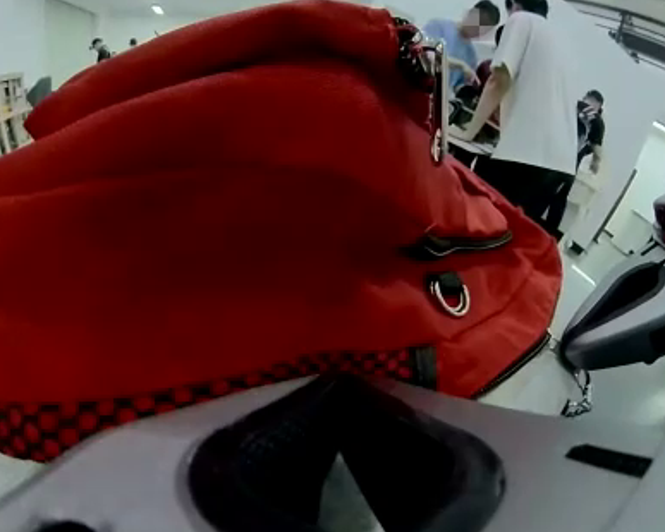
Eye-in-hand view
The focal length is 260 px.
**Question:** How far do you reckon point column 361, row 150 is from point column 337, row 157, in inches? Just the number.
**Answer:** 0.3

**Question:** What's the depth of point column 567, row 287 in this frame, in inches? Just the number.
**Answer:** 9.3

**Question:** what is distance between point column 220, row 350 and point column 342, row 96
Use inches. Just the number.
**Answer:** 3.5

**Question:** If you measured from the camera, how much farther would point column 387, row 386 be than point column 361, row 150, in inches? Just the number.
**Answer:** 0.8

**Question:** How far is point column 220, row 350 from where the picture was taken, in inches? Just the number.
**Answer:** 3.3

